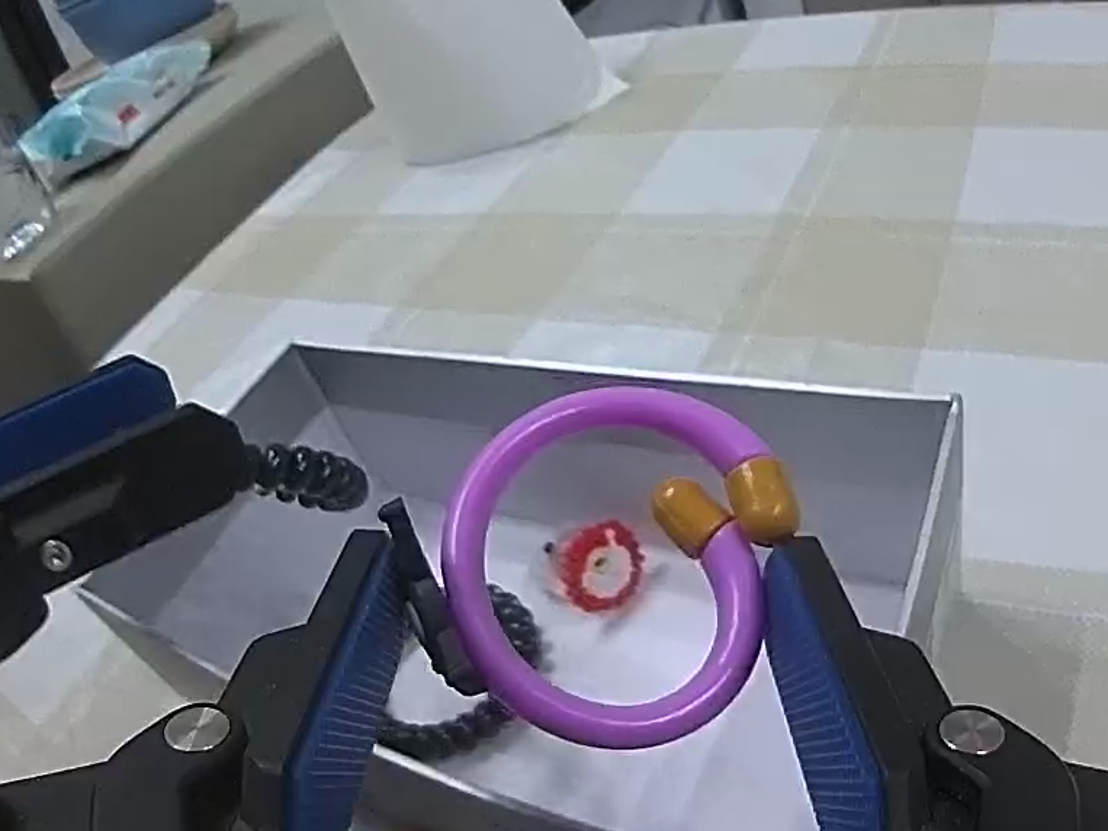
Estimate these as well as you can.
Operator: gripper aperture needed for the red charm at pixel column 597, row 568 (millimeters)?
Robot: around 25 millimeters
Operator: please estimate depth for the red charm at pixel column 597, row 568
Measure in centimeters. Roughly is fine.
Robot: around 21 centimeters
